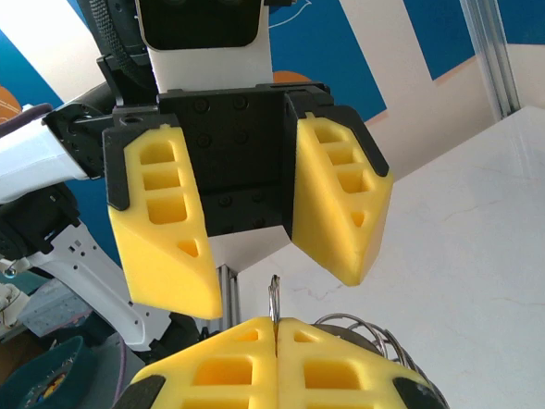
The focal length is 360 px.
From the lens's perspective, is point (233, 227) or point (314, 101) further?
point (233, 227)

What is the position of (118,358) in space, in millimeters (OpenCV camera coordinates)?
(-327, 328, 768)

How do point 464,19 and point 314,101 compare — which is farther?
point 464,19

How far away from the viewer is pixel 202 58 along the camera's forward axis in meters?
0.145

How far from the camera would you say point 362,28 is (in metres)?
0.693

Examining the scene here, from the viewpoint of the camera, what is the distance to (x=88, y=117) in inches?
9.78

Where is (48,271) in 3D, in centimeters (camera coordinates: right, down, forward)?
(-26.9, 8.0, 43.2)

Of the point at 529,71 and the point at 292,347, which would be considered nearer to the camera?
the point at 292,347

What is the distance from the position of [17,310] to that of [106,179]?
1.433 m

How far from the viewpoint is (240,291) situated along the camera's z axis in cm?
75.8

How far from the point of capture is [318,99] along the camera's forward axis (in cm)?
14.6

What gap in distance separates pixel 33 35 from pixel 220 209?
66.4 centimetres

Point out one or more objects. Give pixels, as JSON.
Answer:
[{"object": "ring", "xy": [273, 300]}]

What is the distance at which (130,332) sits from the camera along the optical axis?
0.487 m

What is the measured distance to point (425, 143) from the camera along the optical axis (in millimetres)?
812

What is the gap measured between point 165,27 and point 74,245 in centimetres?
39.2

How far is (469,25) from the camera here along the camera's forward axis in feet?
2.332

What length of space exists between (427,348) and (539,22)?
0.573 metres
